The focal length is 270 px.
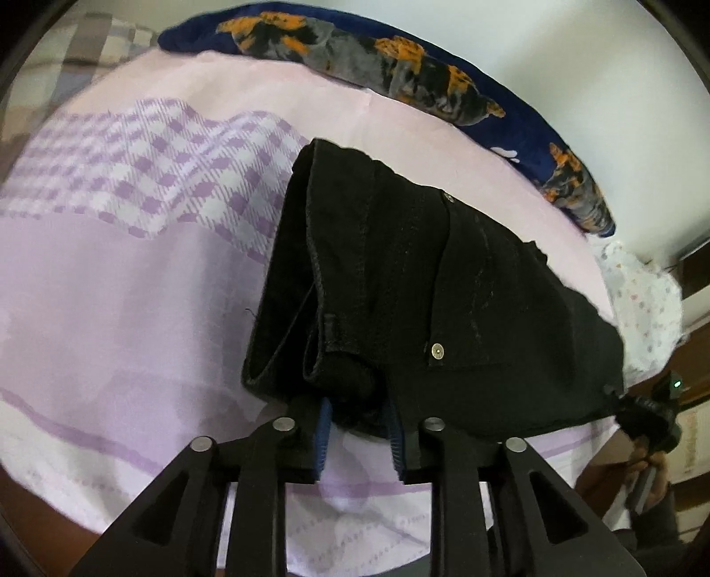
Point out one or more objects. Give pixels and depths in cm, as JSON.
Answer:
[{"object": "lilac checked sheet", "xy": [133, 266], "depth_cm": 12.2}]

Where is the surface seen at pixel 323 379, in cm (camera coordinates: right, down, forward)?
(-1.2, 3.0, 9.9)

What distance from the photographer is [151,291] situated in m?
0.124

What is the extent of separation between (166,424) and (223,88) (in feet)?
0.999

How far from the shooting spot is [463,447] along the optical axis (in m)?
0.066

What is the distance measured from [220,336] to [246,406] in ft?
0.131

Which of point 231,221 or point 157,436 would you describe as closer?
point 157,436

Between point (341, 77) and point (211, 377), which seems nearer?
point (211, 377)

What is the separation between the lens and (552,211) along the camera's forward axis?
0.474m

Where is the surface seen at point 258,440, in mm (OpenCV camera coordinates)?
(-28, 40, 67)

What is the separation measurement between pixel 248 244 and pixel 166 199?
0.072m

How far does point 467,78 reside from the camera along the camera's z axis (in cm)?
29.9

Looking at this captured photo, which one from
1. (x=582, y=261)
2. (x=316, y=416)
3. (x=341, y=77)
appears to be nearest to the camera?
(x=316, y=416)

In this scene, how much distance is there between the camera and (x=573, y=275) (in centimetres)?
40.9

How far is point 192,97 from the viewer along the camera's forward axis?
177 mm

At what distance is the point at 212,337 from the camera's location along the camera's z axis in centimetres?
13.2

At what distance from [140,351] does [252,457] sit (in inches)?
3.99

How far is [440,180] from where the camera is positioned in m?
0.290
